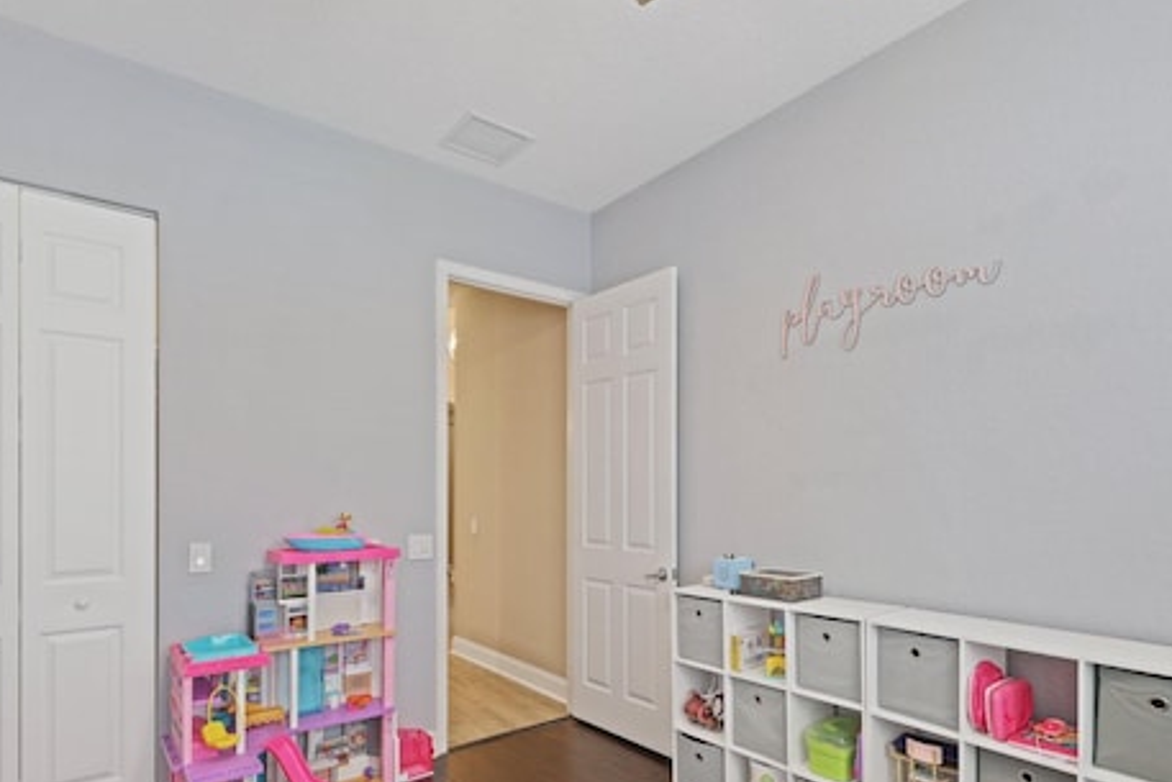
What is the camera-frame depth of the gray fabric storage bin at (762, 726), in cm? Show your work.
Edge pixels: (735, 680), (785, 761)
Physical size across the line of sight ≈ 36.7 cm
Size in the image = √((785 − 735)² + (761 − 680)²) = 95 px
Focal length ≈ 680 px
Distance = focal length × physical size ÷ size in the image = 680 × 36.7 ÷ 95 = 262.7 cm
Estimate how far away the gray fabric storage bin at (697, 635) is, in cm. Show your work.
Edge pixels: (699, 597), (699, 663)
Physical size across the line of sight ≈ 27.5 cm
Size in the image = 663 − 597 = 66 px
Distance = focal length × physical size ÷ size in the image = 680 × 27.5 ÷ 66 = 283.3 cm
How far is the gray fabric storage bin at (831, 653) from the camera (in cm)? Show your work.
Edge pixels: (829, 618), (829, 695)
Physical size across the line of sight ≈ 27.2 cm
Size in the image = 695 − 618 = 77 px
Distance = focal length × physical size ÷ size in the image = 680 × 27.2 ÷ 77 = 240.2 cm
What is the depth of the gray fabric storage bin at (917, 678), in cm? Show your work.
Edge pixels: (921, 633), (921, 720)
Physical size across the line of sight ≈ 27.4 cm
Size in the image = 720 − 633 = 87 px
Distance = focal length × physical size ÷ size in the image = 680 × 27.4 ÷ 87 = 214.2 cm
